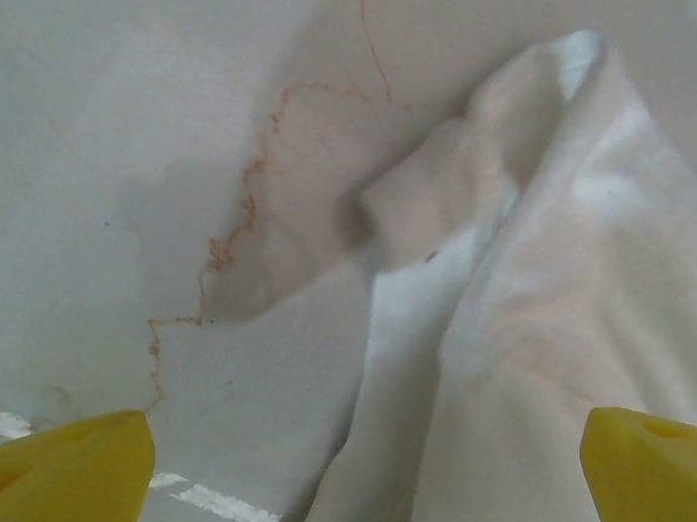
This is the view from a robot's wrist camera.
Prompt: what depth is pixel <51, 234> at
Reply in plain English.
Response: It's 0.098 m away.

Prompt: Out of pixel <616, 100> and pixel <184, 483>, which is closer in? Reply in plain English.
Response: Pixel <184, 483>, by the look of it.

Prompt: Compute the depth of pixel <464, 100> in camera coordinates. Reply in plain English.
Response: I'd estimate 0.121 m.

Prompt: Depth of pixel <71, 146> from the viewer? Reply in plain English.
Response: Depth: 0.098 m.

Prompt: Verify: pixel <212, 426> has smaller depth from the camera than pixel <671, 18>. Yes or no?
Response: yes

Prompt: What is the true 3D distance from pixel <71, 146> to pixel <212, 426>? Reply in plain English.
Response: I get 0.068 m.

